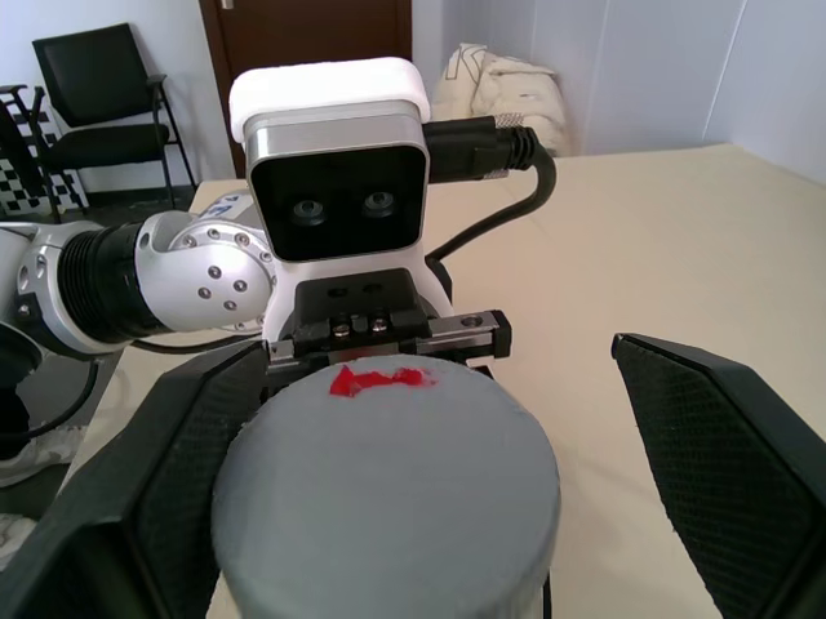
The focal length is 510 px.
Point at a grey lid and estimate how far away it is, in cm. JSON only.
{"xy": [403, 502], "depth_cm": 6.7}
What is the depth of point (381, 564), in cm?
6.1
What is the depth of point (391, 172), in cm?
12.3
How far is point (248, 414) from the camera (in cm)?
8.4
